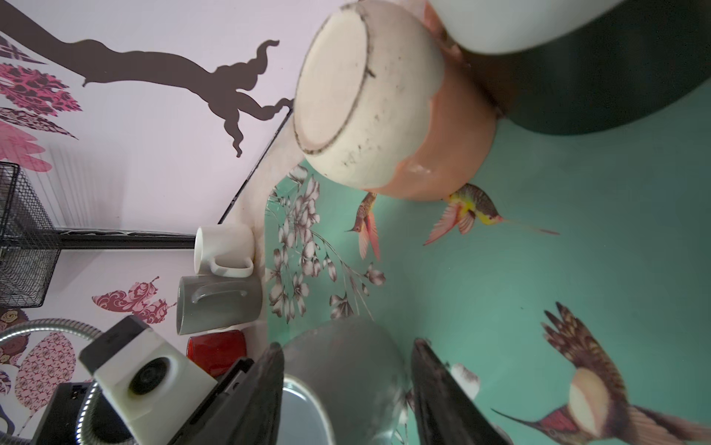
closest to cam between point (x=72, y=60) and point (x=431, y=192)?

Point (x=431, y=192).

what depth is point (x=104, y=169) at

0.501 m.

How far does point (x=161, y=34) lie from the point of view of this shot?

0.324 m.

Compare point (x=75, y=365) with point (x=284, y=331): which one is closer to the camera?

Point (x=284, y=331).

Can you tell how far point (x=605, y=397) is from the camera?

0.108 m.

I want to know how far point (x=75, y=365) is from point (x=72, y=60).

0.670 m.

